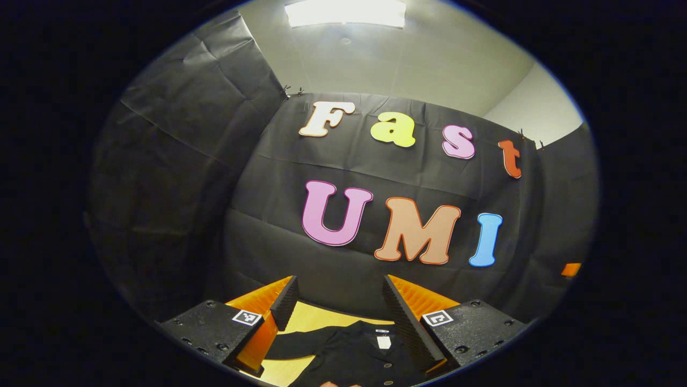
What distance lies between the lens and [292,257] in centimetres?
63.6

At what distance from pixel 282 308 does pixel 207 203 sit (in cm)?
77.2

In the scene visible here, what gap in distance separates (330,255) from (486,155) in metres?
0.877

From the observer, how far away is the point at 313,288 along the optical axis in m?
0.585

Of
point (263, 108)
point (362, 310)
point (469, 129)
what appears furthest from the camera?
point (263, 108)

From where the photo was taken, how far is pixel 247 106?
0.685 m

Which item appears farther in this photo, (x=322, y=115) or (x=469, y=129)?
(x=322, y=115)

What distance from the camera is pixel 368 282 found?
1.806 feet

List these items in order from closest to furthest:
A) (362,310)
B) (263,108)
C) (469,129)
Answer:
(362,310)
(469,129)
(263,108)

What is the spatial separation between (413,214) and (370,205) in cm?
17.2

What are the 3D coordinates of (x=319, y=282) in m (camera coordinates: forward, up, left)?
(0.589, -0.396, 0.098)

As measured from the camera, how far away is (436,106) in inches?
28.67

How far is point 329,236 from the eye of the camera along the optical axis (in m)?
0.648

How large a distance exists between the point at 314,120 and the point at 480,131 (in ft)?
3.047

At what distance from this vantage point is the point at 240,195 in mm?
783

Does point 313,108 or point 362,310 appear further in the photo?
point 313,108

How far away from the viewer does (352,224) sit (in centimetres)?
64.1

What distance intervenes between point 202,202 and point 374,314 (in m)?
0.901

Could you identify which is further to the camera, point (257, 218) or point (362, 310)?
point (257, 218)

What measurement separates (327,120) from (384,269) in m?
0.863

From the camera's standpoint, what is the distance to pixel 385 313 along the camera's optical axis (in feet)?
1.645

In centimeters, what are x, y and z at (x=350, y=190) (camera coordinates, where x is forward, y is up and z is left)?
(68.4, 2.1, -2.8)

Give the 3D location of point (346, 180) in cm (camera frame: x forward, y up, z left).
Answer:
(70.6, 7.1, -1.1)
